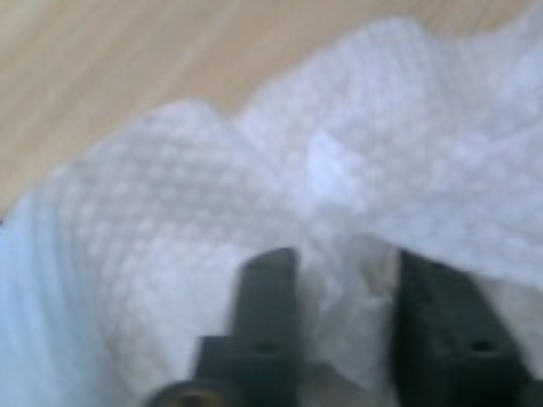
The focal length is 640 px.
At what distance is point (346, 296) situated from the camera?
89mm

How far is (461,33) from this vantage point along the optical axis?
18.3 centimetres

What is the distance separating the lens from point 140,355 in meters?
0.092

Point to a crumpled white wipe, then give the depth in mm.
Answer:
(458, 160), 99 mm

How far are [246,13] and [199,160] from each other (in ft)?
0.273

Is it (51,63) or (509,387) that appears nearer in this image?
(509,387)

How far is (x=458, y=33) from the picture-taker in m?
0.183

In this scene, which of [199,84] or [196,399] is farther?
[199,84]

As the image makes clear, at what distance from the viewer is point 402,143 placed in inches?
3.97

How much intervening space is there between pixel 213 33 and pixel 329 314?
0.322 feet

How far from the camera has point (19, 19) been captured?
0.155 meters

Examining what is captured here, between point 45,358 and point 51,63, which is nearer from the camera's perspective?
point 45,358

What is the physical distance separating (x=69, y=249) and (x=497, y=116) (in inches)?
2.71

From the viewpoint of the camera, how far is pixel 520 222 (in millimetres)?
90

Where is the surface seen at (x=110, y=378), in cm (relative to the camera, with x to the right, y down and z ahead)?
(-2.3, 2.5, 8.9)

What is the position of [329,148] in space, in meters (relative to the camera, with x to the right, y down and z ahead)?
(0.009, -0.008, 0.100)

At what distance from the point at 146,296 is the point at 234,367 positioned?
0.029 m

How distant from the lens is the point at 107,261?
0.311 feet
